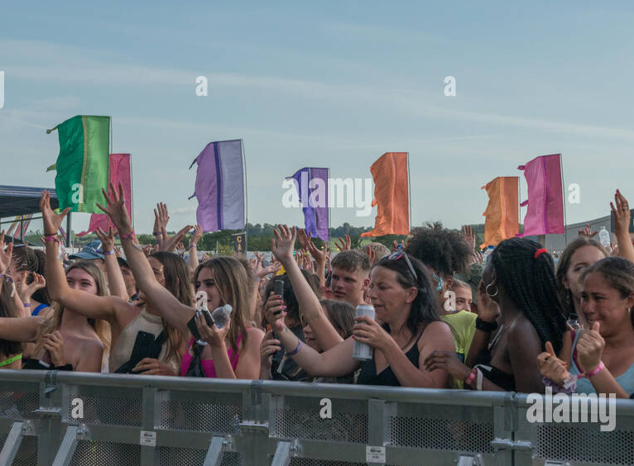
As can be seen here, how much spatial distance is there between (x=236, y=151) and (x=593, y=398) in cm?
1230

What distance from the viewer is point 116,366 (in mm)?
5140

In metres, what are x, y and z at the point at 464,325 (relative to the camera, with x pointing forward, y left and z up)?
(5.37, -0.82, -0.51)

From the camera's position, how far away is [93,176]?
13031 millimetres

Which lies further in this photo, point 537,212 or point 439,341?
point 537,212

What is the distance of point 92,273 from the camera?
5.73m

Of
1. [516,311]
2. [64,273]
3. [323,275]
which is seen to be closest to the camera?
[516,311]

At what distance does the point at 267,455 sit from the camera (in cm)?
405

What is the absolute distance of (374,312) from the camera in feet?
12.9

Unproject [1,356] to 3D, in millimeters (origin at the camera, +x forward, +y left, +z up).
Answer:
(5264, 1709, -670)

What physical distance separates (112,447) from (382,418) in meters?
1.38

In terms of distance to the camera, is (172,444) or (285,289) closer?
(172,444)

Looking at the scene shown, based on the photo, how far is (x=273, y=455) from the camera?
4.04 metres

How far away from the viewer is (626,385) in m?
3.76

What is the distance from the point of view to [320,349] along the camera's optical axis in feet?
15.8

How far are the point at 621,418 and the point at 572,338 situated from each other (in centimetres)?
69

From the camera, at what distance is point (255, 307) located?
5.31 metres

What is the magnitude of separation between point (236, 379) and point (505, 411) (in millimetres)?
1225

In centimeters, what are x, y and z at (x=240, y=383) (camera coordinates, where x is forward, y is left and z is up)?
(410, 32, -64)

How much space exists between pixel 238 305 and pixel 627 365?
196 cm

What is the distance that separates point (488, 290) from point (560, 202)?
12.9 m

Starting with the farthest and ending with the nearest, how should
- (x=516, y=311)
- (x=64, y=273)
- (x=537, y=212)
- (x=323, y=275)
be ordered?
(x=537, y=212) > (x=323, y=275) > (x=64, y=273) > (x=516, y=311)

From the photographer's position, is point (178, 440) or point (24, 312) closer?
point (178, 440)
